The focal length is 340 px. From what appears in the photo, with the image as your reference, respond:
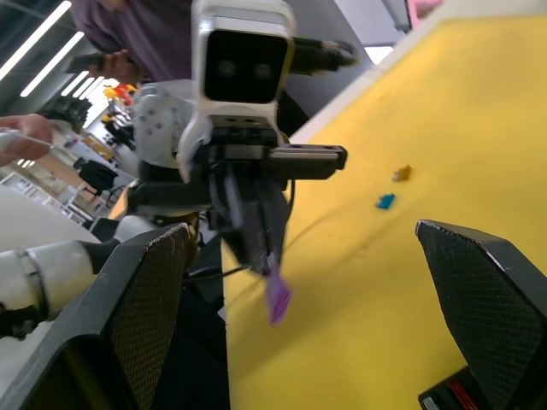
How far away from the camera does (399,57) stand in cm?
63.5

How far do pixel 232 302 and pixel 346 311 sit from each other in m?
0.18

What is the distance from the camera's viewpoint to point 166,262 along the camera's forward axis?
0.08m

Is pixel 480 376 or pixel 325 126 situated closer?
pixel 480 376

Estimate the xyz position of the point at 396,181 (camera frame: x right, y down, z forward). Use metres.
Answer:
(0.131, -0.025, 0.361)

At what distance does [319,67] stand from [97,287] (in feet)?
0.56

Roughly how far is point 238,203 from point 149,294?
0.297ft

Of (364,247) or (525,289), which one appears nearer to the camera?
(525,289)

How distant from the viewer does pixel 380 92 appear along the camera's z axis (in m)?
0.56

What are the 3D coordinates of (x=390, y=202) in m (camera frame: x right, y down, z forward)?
(0.118, -0.002, 0.342)

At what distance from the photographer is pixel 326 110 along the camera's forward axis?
698 mm

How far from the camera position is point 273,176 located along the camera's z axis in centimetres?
18.8

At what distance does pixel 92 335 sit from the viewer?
0.182 ft

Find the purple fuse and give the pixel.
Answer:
(277, 295)

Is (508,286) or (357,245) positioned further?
(357,245)

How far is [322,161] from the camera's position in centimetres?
20.3

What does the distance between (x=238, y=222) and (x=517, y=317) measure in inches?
4.32

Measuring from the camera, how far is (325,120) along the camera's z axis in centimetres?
65.8
